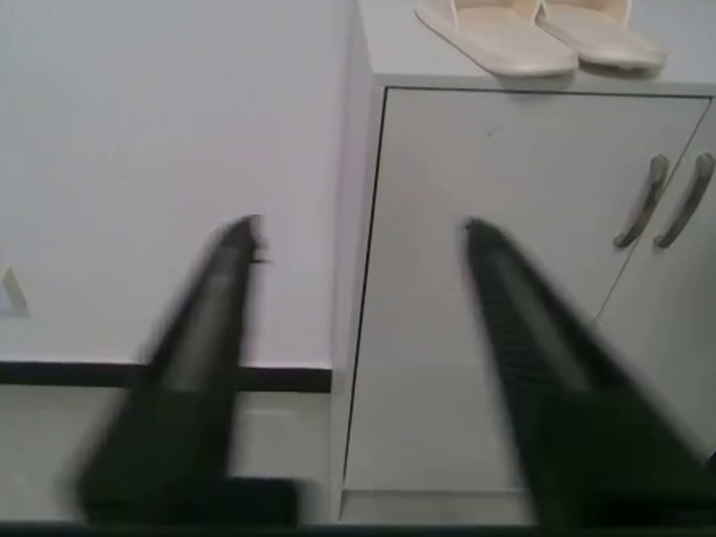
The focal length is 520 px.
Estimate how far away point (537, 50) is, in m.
0.325
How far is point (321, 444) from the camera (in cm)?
84.4
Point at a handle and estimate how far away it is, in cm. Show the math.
Position in the image: (661, 165)
Endpoints: (622, 247), (665, 159)
Apparent span = sqrt((665 - 622)^2 + (247 - 159)^2) = 98 px
Real span: about 7.5 cm
Depth = focal length * real span / apparent span = 520 * 7.5 / 98 = 39.8 cm
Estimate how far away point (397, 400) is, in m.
0.551
